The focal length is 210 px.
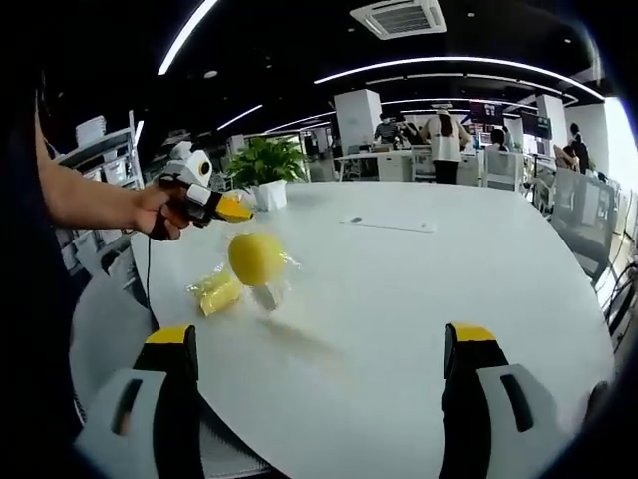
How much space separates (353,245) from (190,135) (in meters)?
6.942

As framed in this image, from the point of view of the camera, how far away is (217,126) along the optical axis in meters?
5.441

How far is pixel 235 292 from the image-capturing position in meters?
0.372

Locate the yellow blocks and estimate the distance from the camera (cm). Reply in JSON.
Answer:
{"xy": [249, 267], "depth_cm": 25.1}

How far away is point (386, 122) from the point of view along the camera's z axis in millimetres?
3710

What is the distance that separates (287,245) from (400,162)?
2.832 m

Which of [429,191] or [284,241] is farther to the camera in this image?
[429,191]

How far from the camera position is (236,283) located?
37.7cm

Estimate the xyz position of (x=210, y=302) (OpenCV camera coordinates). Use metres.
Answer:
(-0.203, 0.125, 0.337)

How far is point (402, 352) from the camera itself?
0.731 feet

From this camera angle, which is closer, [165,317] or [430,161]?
[165,317]

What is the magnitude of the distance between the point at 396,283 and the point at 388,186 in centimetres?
77.7

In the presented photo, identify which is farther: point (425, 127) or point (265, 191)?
point (425, 127)

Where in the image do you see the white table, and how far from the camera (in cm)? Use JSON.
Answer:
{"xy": [418, 288], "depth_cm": 32.5}

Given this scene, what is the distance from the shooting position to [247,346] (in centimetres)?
26.9

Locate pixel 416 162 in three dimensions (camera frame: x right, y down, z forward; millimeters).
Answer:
(1442, -1104, 2806)

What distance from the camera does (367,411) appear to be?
160mm

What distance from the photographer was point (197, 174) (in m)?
0.292

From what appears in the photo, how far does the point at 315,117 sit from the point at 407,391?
6788mm
